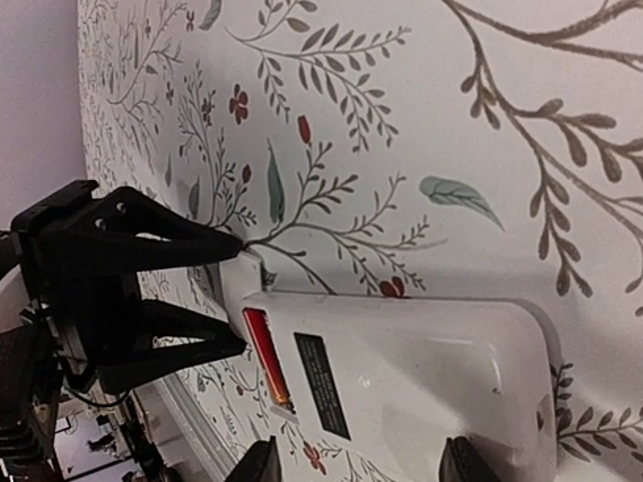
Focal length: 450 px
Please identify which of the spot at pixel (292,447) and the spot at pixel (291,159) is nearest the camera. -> The spot at pixel (291,159).
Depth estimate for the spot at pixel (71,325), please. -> About 18.8 cm.
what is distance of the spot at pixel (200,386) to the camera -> About 34.9 cm.
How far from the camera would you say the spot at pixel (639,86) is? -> About 6.1 cm.
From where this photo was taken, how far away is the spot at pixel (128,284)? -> About 23.9 cm.
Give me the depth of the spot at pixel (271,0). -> About 14.2 cm.
